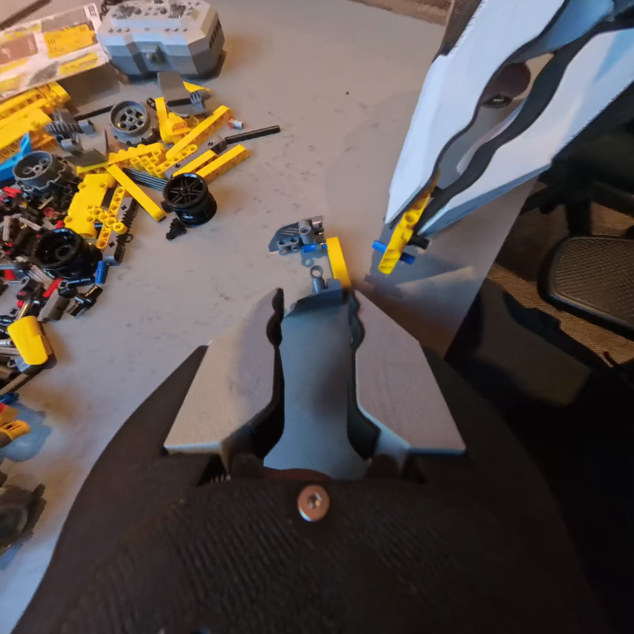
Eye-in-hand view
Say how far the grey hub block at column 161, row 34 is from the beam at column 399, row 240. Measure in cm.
28.8 centimeters.
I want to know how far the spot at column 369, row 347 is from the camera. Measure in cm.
9.3 centimeters.
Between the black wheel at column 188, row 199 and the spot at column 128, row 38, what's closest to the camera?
The black wheel at column 188, row 199.
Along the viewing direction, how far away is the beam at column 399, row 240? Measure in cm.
12.6 centimeters.
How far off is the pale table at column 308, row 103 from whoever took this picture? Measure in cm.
23.8 centimeters.
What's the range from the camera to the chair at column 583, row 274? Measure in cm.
21.3 centimeters.
